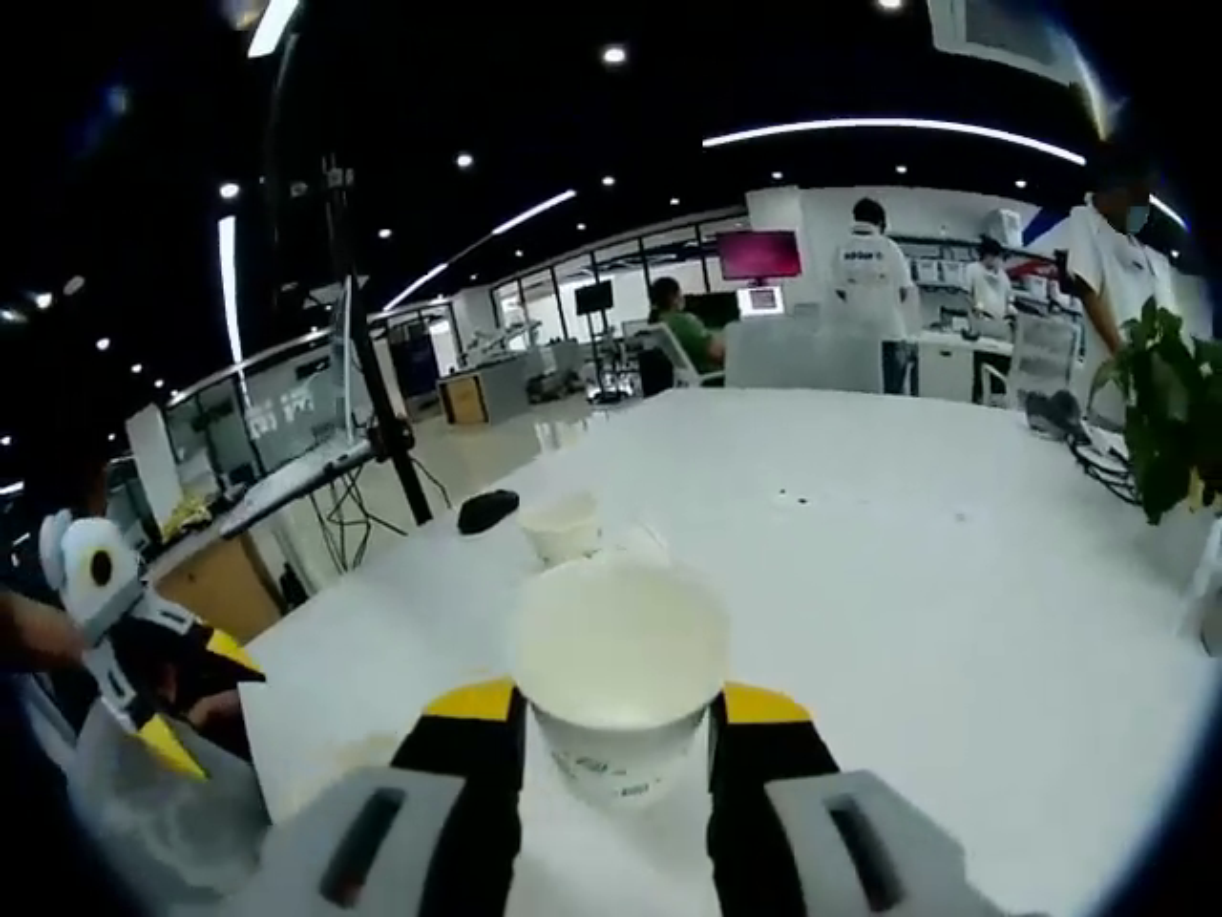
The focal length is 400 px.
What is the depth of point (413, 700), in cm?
26.7
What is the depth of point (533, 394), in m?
5.13
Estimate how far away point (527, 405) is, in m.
5.07
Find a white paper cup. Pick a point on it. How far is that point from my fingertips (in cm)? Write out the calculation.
Where the fingertips would meet: at (647, 651), depth ≈ 12.8 cm
White paper cup: at (562, 530), depth ≈ 33.0 cm
Forward = object depth - fingertip depth = 33.0 - 12.8 = 20.2 cm
Right of the fingertips ≈ -5.4 cm
Down from the fingertips ≈ -2.0 cm
Distance = sqrt(forward^2 + right^2 + down^2) = sqrt(20.2^2 + (-5.4)^2 + (-2.0)^2) = 21.0 cm
